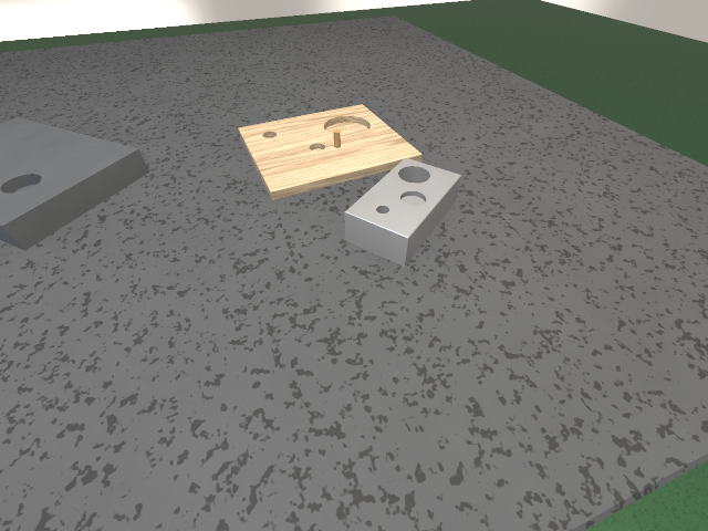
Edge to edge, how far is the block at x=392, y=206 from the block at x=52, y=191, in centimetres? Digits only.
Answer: 20
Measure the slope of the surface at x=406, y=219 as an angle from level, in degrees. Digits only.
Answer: 0
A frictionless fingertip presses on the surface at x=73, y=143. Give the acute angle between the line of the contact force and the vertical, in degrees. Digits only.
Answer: 0
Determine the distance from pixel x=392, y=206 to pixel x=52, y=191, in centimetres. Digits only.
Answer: 24
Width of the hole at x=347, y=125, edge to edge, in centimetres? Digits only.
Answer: 5
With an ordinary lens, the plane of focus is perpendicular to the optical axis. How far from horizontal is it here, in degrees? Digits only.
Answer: 44
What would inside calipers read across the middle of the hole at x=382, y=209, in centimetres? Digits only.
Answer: 1
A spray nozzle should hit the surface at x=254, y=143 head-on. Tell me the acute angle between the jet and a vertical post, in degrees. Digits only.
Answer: 1
